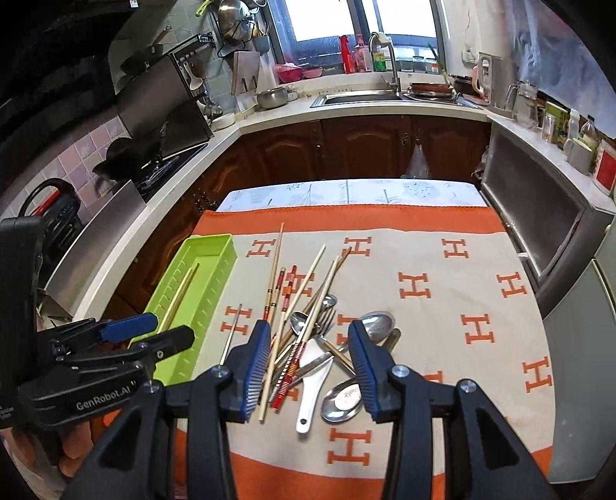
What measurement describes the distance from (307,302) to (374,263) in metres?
0.121

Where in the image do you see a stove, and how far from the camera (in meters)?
[154,169], 0.680 meters

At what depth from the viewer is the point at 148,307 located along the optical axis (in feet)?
1.074

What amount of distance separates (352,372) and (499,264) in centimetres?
30.3

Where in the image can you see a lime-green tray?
(215, 253)

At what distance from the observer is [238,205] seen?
576 mm

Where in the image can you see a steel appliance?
[539, 237]

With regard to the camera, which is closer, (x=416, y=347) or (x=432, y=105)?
(x=416, y=347)

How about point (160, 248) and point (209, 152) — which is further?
point (209, 152)

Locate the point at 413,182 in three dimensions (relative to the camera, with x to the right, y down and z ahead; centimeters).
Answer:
(25.4, -20.1, 50.3)

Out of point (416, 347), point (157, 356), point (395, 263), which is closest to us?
point (157, 356)

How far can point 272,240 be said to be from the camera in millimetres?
441

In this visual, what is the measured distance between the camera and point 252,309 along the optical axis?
345 millimetres

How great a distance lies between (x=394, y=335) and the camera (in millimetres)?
232

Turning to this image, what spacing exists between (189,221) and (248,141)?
0.507m

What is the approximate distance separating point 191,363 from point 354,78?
59.93 inches

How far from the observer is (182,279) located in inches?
16.13

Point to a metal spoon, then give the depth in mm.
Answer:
(342, 398), 233 mm

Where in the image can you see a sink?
(359, 97)

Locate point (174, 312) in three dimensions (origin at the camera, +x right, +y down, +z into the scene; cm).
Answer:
(-23.8, 8.4, 36.4)

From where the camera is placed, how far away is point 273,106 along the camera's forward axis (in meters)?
1.022

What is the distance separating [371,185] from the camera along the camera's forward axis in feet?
1.699

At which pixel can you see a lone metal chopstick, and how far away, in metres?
(230,338), 0.317 metres
